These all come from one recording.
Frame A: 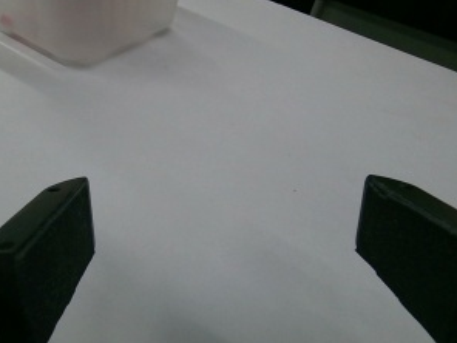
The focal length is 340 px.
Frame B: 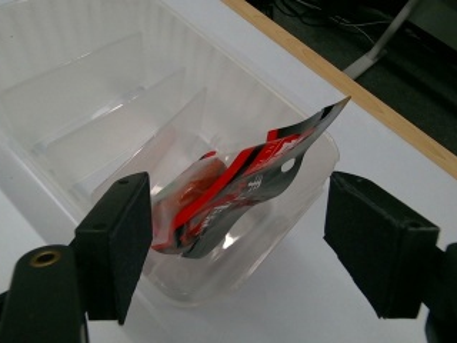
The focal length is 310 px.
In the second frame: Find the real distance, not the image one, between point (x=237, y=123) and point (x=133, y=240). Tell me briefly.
Somewhere around 7.5 inches.
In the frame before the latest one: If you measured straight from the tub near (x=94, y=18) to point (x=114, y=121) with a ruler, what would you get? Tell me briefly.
2.8 inches or so.
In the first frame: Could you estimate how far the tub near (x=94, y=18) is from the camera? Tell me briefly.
About 8.4 inches.
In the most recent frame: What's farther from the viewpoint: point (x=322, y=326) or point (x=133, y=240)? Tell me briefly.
The more distant is point (x=322, y=326).
